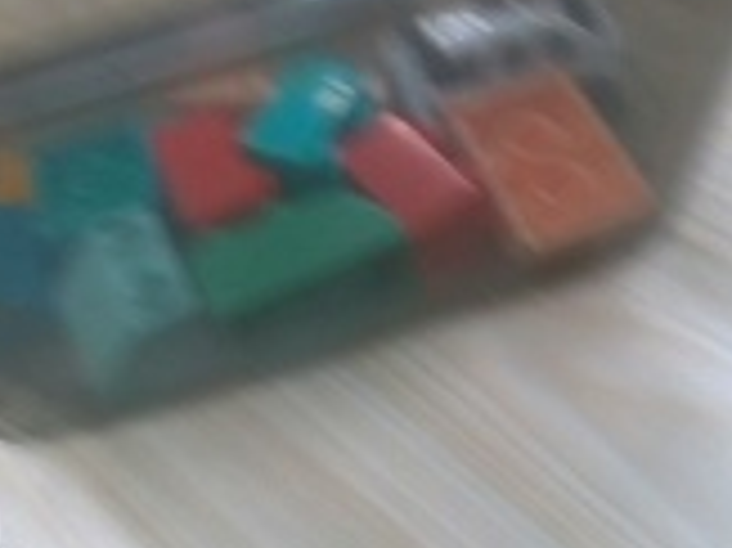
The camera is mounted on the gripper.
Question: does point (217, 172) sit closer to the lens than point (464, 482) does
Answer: Yes.

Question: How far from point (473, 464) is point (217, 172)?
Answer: roughly 10.2 cm

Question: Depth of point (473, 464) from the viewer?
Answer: Estimated at 22.8 cm.

